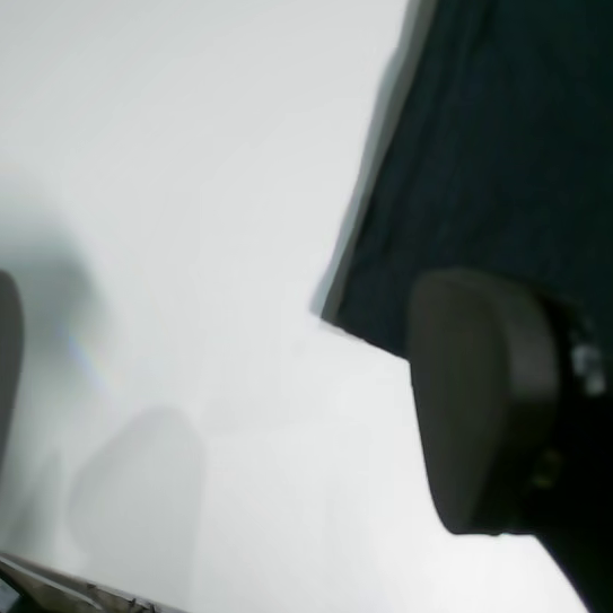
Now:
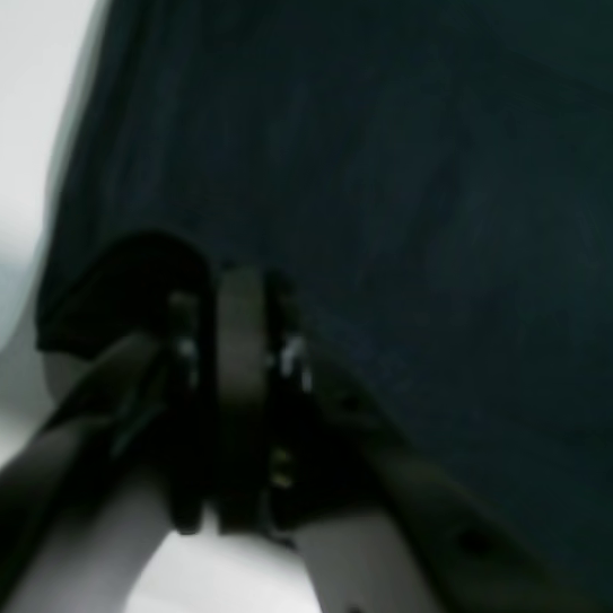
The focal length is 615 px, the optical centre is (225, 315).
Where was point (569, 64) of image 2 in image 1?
out of view
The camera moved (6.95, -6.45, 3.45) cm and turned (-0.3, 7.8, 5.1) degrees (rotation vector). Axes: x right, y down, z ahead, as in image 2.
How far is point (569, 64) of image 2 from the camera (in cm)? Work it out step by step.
Same point in image 1: out of view, so can't triangulate
Depth ≈ 26.9 cm
